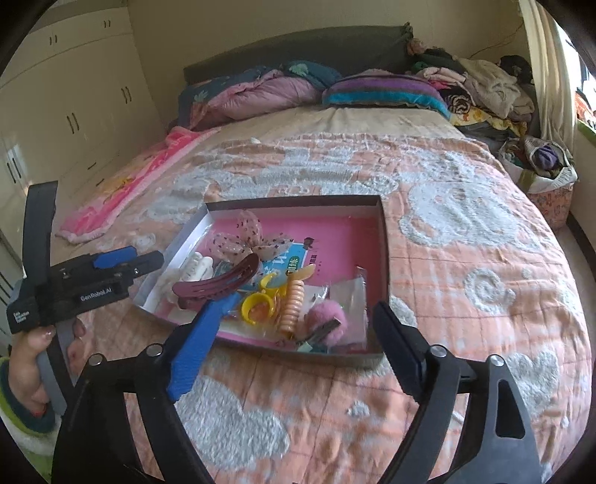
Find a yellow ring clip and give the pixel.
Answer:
[257,305]

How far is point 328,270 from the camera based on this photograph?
271 mm

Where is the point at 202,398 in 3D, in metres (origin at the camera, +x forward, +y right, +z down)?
(0.184, -0.098, 0.161)

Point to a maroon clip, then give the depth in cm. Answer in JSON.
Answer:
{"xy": [216, 287], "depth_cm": 24.0}

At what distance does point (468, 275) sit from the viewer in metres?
0.218

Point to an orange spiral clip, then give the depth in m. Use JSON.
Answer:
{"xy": [292, 305], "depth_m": 0.210}

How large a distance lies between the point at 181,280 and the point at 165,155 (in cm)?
86.2

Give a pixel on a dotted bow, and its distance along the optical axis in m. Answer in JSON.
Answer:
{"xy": [250, 235], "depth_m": 0.302}

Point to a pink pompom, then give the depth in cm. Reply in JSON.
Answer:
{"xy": [325, 317], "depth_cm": 18.0}

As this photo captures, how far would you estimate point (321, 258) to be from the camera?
0.286 meters

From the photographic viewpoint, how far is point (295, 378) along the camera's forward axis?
189 mm

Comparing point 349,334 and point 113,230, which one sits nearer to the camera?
point 349,334

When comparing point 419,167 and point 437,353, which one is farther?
point 419,167

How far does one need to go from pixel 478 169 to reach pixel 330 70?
106.1 cm

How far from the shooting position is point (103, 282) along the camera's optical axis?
0.424 feet

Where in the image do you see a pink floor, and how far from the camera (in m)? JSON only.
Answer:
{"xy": [335, 231], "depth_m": 0.321}

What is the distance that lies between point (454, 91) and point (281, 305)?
157.6cm

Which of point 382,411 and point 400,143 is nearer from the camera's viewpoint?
point 382,411

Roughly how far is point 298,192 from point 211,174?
0.963ft

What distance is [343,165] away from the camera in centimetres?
48.0

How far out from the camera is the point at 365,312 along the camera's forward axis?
19.6 centimetres

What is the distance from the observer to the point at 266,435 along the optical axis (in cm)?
15.3

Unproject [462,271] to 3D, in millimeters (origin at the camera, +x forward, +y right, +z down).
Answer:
(225, 202, 34)
